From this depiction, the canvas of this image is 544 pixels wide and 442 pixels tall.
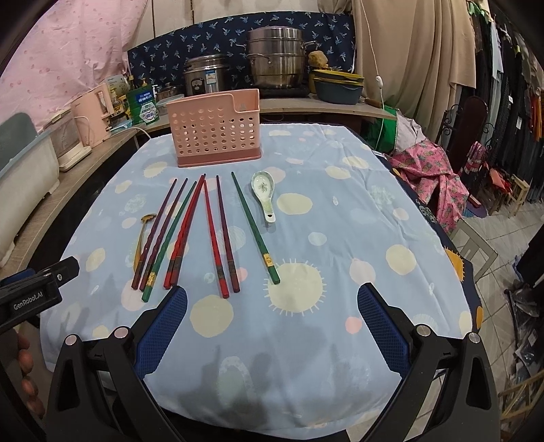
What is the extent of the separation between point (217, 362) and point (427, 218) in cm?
36.5

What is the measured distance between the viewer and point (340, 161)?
0.410 m

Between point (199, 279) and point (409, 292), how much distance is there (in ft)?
0.808

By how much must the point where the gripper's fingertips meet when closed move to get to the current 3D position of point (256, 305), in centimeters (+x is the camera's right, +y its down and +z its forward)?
(-1.8, 4.2, 7.5)

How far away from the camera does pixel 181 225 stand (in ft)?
0.932

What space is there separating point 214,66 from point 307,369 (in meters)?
1.147

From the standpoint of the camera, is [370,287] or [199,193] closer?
[370,287]

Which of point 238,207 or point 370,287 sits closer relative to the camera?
point 370,287

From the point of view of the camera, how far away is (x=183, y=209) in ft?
1.025

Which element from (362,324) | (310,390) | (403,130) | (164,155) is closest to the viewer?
(310,390)

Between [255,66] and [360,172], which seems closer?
[360,172]

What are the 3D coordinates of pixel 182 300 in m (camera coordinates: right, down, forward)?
(-0.051, 0.039, 0.104)

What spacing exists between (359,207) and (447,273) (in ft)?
0.557

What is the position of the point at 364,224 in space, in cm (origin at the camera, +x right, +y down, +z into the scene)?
(13.0, -0.6, 28.0)

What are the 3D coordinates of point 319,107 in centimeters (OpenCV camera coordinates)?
(17.6, -46.1, 69.5)

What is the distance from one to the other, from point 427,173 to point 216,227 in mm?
911

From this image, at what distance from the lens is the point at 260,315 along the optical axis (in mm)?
197

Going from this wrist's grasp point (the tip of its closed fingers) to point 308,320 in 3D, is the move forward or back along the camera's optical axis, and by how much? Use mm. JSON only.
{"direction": "forward", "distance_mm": 63}

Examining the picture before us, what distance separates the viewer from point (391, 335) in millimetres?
71

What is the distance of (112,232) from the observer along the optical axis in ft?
0.921

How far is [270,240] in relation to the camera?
0.868ft

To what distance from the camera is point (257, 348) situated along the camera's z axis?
0.173m

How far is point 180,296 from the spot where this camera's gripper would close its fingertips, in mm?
58

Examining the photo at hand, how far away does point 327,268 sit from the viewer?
0.233 metres

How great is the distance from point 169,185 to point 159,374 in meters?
0.326

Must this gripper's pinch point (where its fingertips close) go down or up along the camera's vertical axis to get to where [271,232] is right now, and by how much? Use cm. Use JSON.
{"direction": "up", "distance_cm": 3.2}

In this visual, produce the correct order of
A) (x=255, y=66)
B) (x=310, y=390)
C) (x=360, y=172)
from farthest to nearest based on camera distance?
(x=255, y=66) > (x=360, y=172) > (x=310, y=390)
